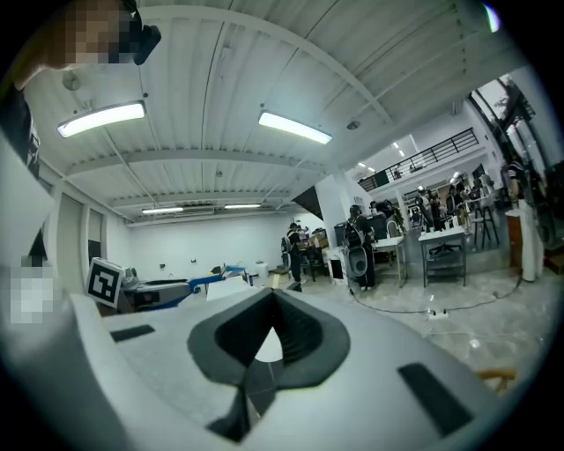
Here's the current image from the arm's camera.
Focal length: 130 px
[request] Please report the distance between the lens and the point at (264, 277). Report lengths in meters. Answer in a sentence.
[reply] The point at (264, 277) sits 4.338 meters from the camera.
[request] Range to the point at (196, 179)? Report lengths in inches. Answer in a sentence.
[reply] From the viewpoint of this photo, the point at (196, 179) is 101.4 inches away.
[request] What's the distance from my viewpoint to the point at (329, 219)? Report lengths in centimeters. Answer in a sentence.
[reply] The distance from the camera to the point at (329, 219) is 338.0 centimeters.
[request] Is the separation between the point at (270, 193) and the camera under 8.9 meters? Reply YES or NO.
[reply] YES
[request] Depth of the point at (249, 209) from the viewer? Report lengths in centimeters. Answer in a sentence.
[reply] In this image, the depth of the point at (249, 209) is roughly 480.2 centimeters.
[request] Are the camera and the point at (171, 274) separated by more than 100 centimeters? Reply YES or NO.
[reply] YES
